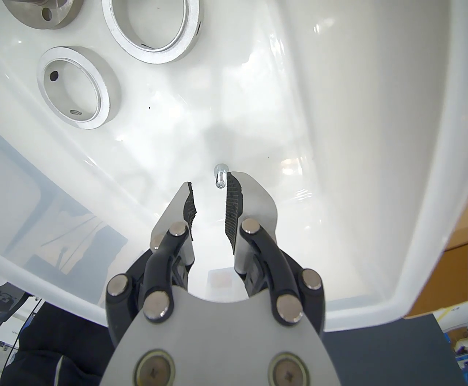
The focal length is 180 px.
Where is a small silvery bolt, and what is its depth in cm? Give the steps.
Position in the image: (220, 176)
Endpoints: (218, 188), (222, 163)
Size in the image = sqrt((222 - 218)^2 + (188 - 163)^2) = 25 px
Physical size ≈ 2.1 cm
Distance from the camera = focal length * physical size / size in the image = 180 * 2.1 / 25 = 15.1 cm
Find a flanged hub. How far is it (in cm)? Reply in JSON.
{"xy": [55, 15], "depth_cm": 8.3}
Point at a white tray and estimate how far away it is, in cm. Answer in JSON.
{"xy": [365, 146], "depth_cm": 12.9}
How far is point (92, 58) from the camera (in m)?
0.098
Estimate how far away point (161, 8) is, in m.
0.086
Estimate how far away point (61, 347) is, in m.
0.510
